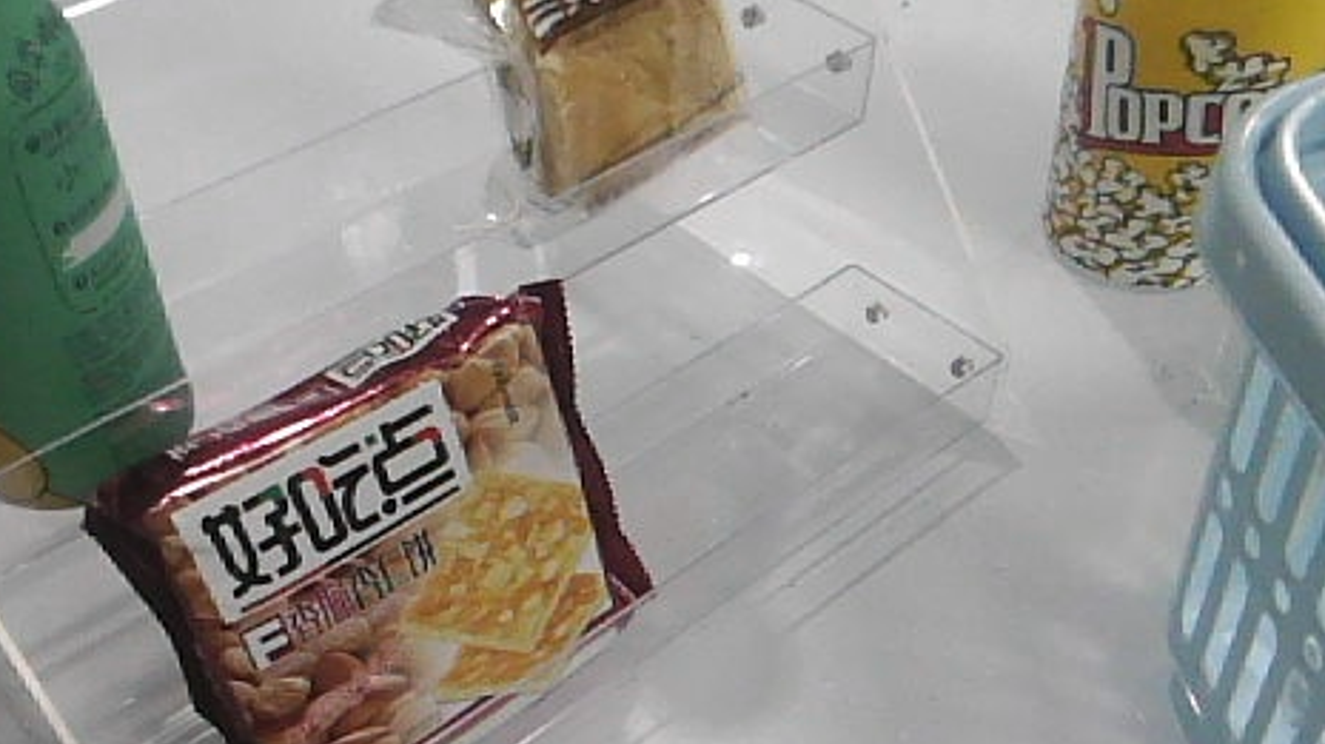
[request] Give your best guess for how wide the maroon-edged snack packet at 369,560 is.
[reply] 134 millimetres.
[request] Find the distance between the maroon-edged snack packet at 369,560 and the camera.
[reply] 380 millimetres.
